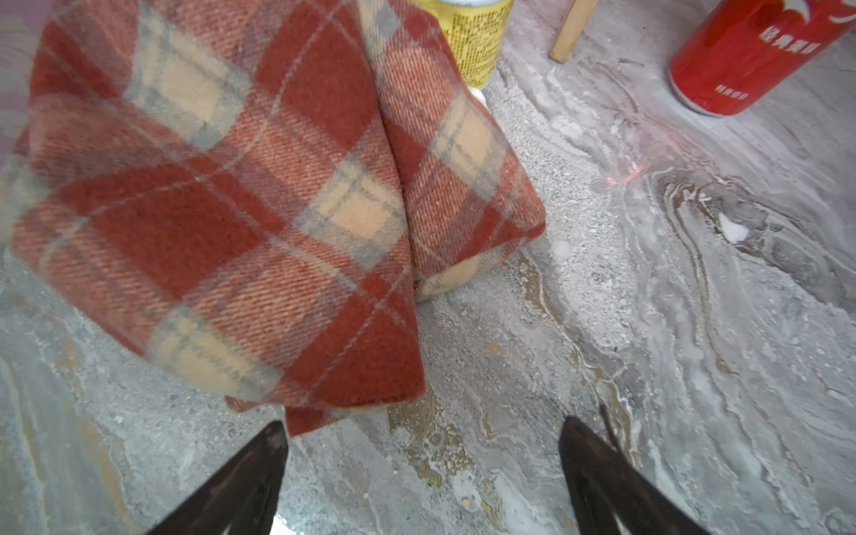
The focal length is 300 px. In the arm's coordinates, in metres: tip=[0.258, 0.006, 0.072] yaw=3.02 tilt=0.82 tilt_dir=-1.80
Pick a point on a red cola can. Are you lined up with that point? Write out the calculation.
Red cola can: pixel (756, 39)
Where the gripper would land if lowered vertically: (411, 412)
Gap right in the picture ≈ 0.206 m
Gap up in the picture ≈ 0.199 m
Picture right, in the arm's axes = (cos(yaw), sin(yaw)) = (cos(3.02), sin(3.02)) = (-0.993, 0.121)
Picture up, in the arm's axes = (-sin(yaw), cos(yaw)) = (-0.121, -0.993)
Move = gap right · picture right + gap up · picture up = 0.206 · (-0.993, 0.121) + 0.199 · (-0.121, -0.993) = (-0.229, -0.173) m
New position = tip + move = (0.258, 0.006) + (-0.229, -0.173) = (0.029, -0.167) m
Length of the move = √((-0.229)² + (-0.173)²) = 0.287 m
Lined up (within 0.02 m)? 0.287 ≥ 0.02, so no
